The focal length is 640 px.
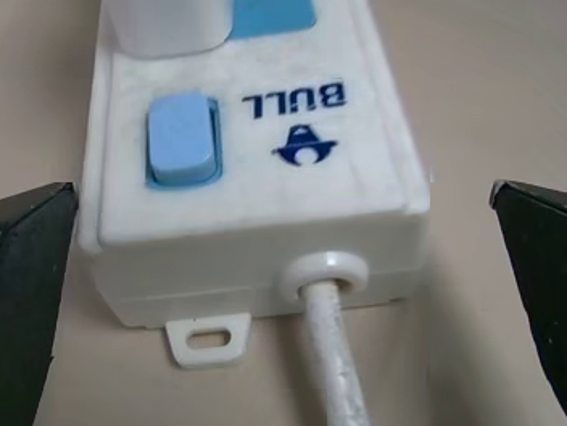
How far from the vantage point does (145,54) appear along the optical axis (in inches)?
4.38

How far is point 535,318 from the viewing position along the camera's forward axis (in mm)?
94

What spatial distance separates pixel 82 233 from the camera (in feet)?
0.308

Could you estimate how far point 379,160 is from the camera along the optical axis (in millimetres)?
98

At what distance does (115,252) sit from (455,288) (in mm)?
62

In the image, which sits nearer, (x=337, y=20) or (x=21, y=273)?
(x=21, y=273)

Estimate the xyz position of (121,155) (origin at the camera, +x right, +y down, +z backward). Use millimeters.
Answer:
(-26, -9, -99)

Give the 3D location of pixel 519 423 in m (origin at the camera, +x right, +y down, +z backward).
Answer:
(0.037, 0.033, -0.107)

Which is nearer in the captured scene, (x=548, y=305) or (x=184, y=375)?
(x=548, y=305)

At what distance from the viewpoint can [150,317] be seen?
112 millimetres

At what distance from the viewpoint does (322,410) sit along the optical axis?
111 mm

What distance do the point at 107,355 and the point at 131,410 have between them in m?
0.011

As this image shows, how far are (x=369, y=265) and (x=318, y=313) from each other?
12 millimetres

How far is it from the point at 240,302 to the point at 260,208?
0.078 feet

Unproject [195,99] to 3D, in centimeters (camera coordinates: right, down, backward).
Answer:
(-1.4, -1.8, -10.0)

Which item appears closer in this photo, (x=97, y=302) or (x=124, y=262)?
(x=124, y=262)

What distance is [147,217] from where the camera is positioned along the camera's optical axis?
0.093 meters

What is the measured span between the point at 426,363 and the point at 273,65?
0.057 meters

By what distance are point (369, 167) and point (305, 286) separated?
22mm

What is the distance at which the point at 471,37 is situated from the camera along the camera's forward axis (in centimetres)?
15.2

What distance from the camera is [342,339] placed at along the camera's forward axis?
10.0 cm
